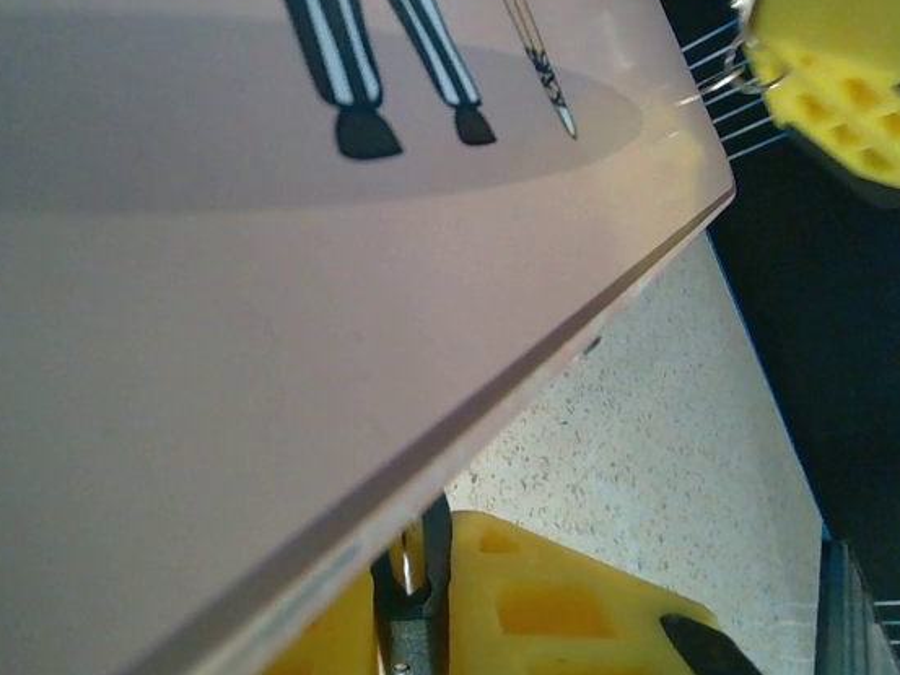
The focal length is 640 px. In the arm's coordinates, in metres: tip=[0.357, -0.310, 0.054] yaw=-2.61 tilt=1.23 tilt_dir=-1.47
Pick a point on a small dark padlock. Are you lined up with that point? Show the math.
Small dark padlock: at (409, 618)
Spot straight below the gripper: (243, 573)
Offset right in the picture ~ -0.018 m, ignoring height (the point only appears right of the landing spot because of the viewpoint)
Offset up in the picture ~ -0.013 m
Picture right, in the arm's axes = (cos(yaw), sin(yaw)) = (cos(-2.61), sin(-2.61)) = (-0.862, -0.507)
Picture up, in the arm's axes = (-sin(yaw), cos(yaw)) = (0.507, -0.862)
Move = offset right * picture right + offset up * picture up = -0.018 * (-0.862, -0.507) + (-0.013) * (0.507, -0.862) = (0.009, 0.020) m
Target = tip + move = (0.357, -0.310) + (0.009, 0.020) = (0.366, -0.290) m
Distance to move = sqrt(0.009**2 + 0.020**2) = 0.022 m
Lined up (within 0.02 m)? 0.022 >= 0.02, so no
